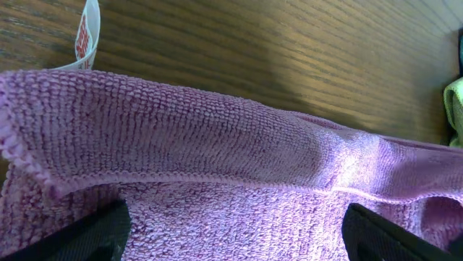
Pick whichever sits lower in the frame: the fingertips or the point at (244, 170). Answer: The fingertips.
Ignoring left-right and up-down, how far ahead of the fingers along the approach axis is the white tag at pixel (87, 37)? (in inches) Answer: 0.9 in.
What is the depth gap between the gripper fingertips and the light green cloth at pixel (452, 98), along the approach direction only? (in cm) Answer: 18.2 cm.
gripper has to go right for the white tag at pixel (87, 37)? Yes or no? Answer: No.
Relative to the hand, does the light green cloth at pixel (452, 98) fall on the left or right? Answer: Right.
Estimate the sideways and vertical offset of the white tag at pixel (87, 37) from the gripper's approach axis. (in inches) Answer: Left 2.1 in; up 2.6 in.
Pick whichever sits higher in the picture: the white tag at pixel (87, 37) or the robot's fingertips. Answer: The white tag at pixel (87, 37).
